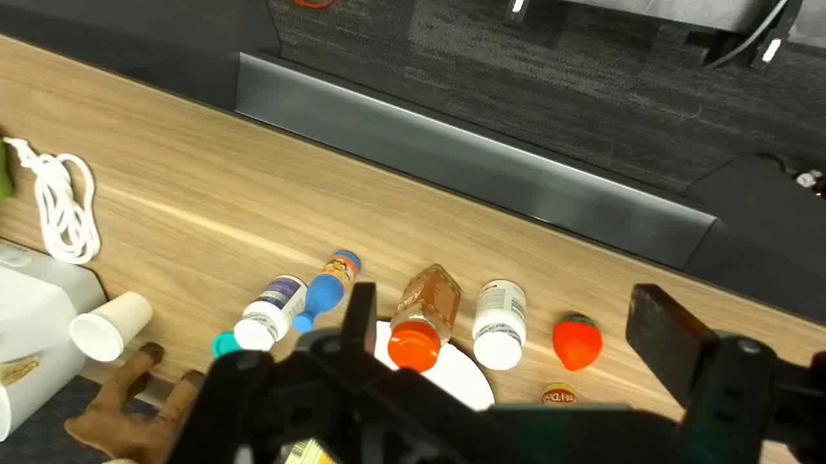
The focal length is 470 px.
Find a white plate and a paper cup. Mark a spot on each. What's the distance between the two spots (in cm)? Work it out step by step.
White plate: at (454, 374), depth ≈ 52.2 cm
Paper cup: at (104, 329), depth ≈ 54.0 cm
Gap in the image plane ≈ 40.0 cm
Depth gap = 54.0 - 52.2 = 1.8 cm
Total distance = √(gap in the image plane² + depth gap²) = √(40.0² + 1.8²) = 40.0 cm
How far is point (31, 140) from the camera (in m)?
0.517
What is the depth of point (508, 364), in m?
0.402
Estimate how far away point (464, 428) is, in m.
0.081
